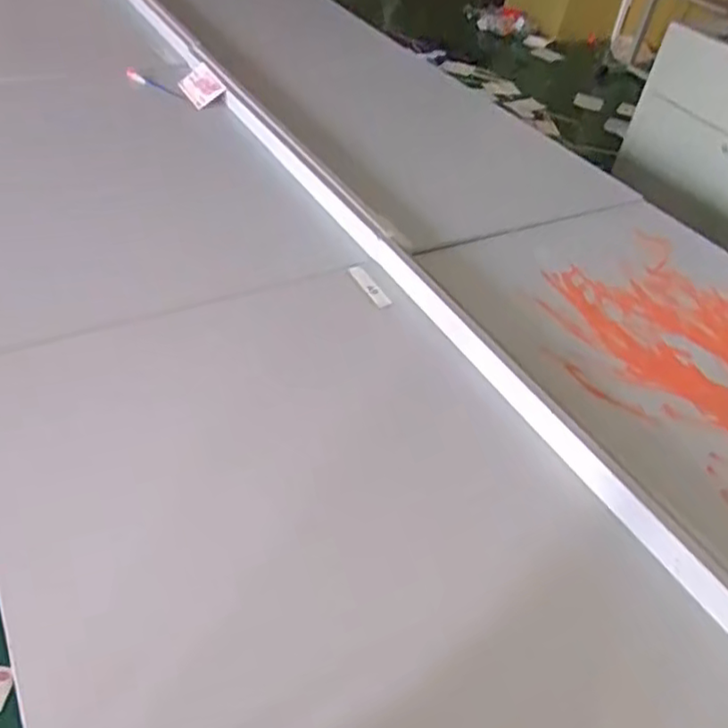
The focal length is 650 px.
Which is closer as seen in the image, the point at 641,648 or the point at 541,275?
the point at 641,648

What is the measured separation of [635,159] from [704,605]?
1.342 meters

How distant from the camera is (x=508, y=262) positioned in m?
1.072

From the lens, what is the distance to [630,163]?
5.580 feet

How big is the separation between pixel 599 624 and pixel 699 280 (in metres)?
0.680

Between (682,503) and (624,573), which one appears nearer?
(624,573)

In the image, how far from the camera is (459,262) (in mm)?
1054

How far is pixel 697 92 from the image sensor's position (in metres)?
1.607

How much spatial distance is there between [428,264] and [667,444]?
0.440 m

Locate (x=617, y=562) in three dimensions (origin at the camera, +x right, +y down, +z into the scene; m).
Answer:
(0.257, 0.201, 0.663)

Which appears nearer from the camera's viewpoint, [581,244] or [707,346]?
[707,346]

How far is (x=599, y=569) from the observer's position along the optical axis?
662 millimetres

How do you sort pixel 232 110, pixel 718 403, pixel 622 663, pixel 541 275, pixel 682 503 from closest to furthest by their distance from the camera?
pixel 622 663 → pixel 682 503 → pixel 718 403 → pixel 541 275 → pixel 232 110

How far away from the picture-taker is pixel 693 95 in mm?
1615

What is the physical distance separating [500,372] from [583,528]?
0.227m

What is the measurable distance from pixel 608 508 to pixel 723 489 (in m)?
0.182

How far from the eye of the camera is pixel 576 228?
3.910 feet

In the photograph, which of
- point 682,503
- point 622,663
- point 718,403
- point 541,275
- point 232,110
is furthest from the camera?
point 232,110

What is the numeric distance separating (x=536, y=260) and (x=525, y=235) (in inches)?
3.23

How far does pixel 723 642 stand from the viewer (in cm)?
61.7

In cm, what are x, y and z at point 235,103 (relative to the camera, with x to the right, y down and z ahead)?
(-27.7, -55.8, 140.6)

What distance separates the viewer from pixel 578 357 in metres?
0.910

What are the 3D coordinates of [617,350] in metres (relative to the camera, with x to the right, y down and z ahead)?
(0.363, -0.020, 0.937)
